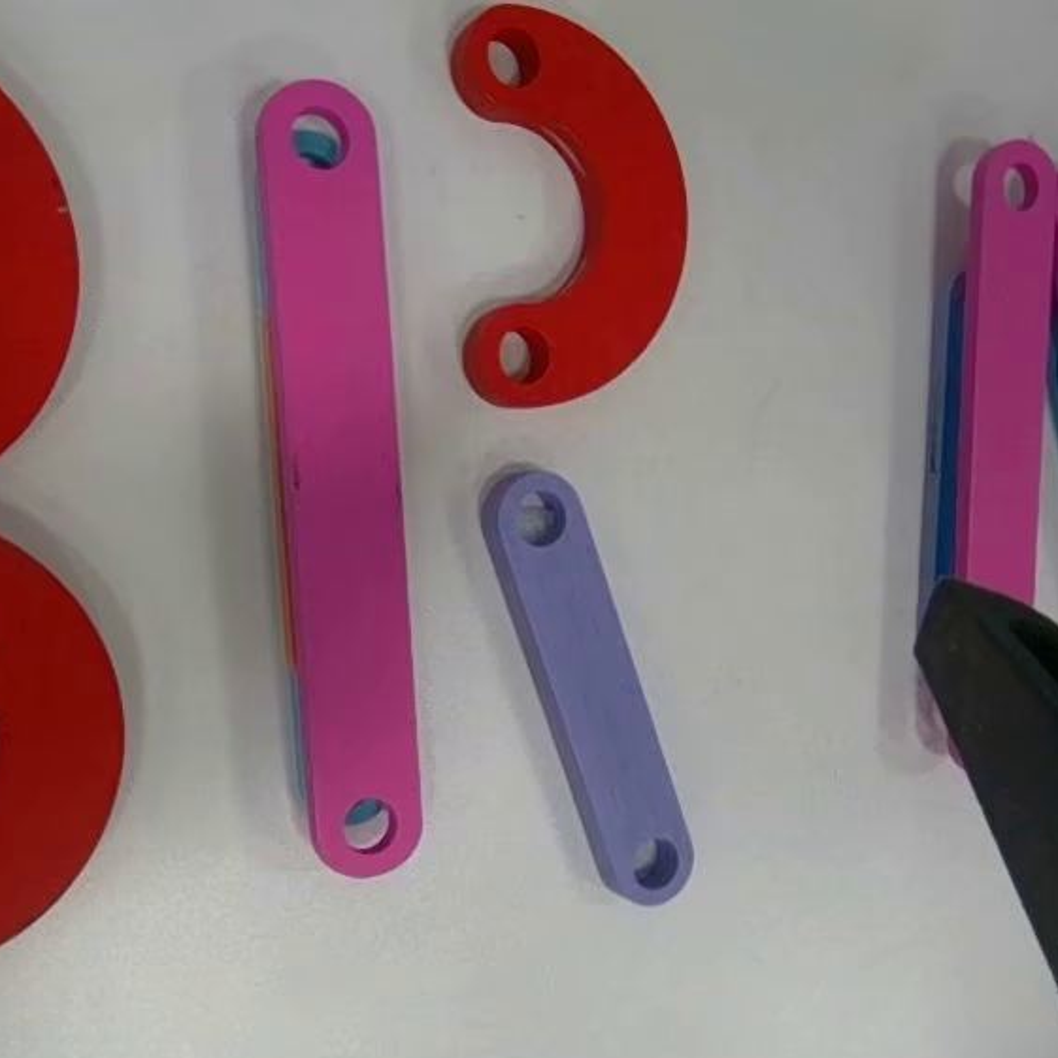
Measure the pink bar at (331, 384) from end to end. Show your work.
Real size ≈ 13.2 cm
Opposite edges: (311, 81), (364, 875)
Size in pixels = √((364 − 311)² + (875 − 81)²) = 796 px
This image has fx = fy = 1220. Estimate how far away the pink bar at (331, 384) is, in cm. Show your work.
Depth = focal length × real size / size in pixels = 1220 × 13.2 / 796 = 20.2 cm
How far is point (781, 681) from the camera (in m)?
0.25
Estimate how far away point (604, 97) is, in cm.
21.5
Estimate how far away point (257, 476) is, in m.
0.21
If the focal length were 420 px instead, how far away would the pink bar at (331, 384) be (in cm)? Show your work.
Depth = focal length × real size / size in pixels = 420 × 13.2 / 796 = 7.0 cm
